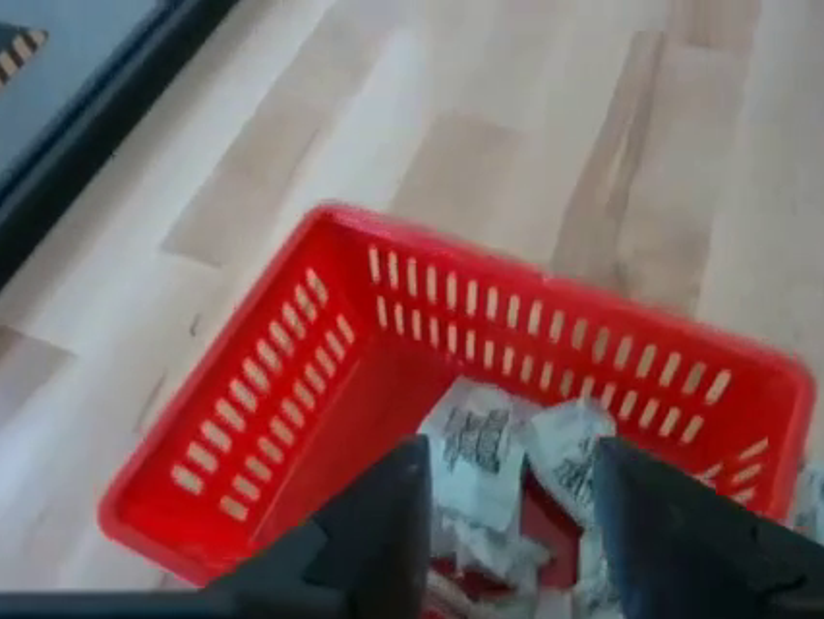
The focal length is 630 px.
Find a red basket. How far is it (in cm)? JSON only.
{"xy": [385, 310], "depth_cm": 21.9}
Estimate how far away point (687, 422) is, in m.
0.193
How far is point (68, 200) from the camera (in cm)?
27.8
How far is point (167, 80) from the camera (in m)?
0.312
